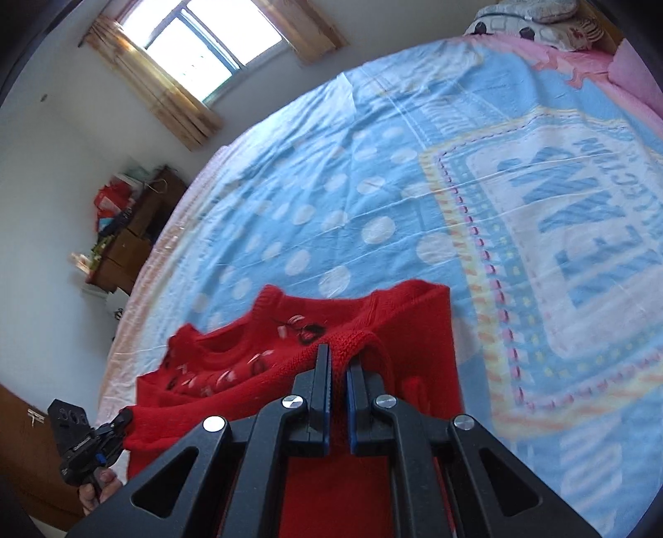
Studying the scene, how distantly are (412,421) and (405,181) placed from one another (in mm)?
223

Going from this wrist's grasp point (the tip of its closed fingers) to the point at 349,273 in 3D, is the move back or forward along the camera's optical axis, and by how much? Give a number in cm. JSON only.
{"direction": "forward", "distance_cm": 7.9}

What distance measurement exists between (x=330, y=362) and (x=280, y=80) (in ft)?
6.46

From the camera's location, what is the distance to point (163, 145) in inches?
63.98

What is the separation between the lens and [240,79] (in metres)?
1.31

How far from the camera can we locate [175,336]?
272 millimetres

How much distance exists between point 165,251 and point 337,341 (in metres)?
0.68

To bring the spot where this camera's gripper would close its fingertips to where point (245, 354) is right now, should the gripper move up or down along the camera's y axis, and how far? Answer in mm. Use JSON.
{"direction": "down", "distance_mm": 26}

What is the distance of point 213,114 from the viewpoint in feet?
4.79

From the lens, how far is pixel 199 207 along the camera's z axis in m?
0.64

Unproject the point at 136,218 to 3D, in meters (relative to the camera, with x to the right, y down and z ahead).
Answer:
(-1.494, -0.500, 1.461)

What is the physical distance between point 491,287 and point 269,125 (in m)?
0.94

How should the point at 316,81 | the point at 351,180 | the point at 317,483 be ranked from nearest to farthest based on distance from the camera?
the point at 317,483 < the point at 351,180 < the point at 316,81

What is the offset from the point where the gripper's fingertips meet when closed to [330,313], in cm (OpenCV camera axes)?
(-0.3, -1.5, 6.0)

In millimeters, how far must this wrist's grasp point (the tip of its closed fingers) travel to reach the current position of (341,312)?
57

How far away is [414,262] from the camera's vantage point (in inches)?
7.13

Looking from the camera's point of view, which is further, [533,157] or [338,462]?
[533,157]

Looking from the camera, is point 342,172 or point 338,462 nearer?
point 338,462

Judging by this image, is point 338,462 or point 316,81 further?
point 316,81

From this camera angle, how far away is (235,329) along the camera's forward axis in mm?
239

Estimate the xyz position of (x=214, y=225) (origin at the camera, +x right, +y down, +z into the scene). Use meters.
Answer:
(-0.241, -0.119, 0.467)

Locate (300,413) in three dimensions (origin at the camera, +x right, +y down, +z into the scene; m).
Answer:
(-0.010, 0.041, 0.073)

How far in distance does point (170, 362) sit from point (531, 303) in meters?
0.38

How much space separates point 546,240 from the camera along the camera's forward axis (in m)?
0.13

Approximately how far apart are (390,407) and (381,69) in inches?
34.88

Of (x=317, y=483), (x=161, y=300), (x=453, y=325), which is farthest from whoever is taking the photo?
(x=161, y=300)

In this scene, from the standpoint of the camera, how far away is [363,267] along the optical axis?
0.20 metres
